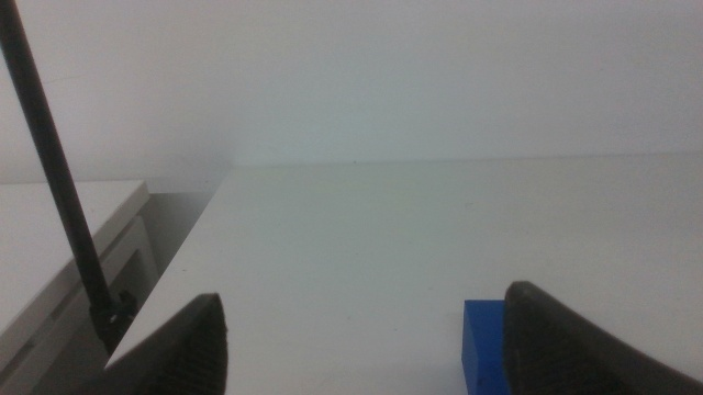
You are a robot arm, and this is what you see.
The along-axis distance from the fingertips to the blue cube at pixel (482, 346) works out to 12.2 cm.
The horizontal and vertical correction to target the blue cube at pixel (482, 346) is 6.7 cm right and 10.5 cm down.
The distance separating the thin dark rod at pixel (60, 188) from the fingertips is 40.5 cm.
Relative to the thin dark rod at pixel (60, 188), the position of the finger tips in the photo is lower.
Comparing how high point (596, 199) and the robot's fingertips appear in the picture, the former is higher.
